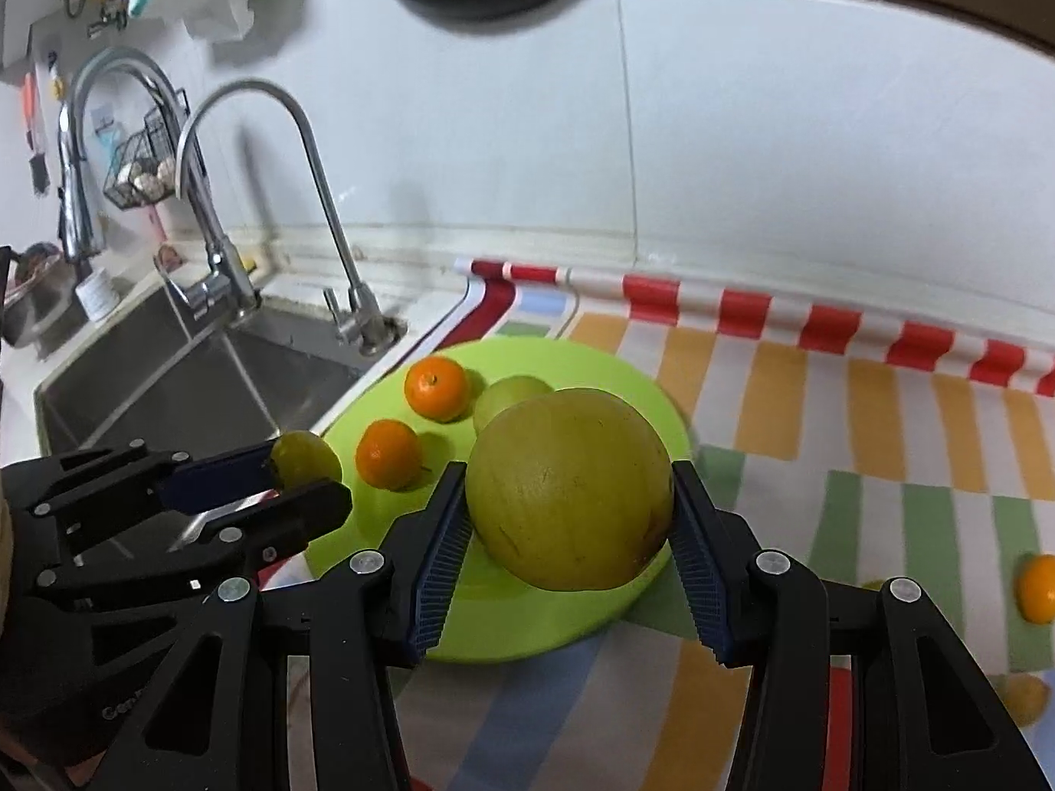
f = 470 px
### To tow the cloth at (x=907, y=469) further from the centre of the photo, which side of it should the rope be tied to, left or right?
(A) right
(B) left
(A)

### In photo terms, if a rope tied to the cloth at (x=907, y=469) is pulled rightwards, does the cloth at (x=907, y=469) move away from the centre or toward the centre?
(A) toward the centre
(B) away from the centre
(B)

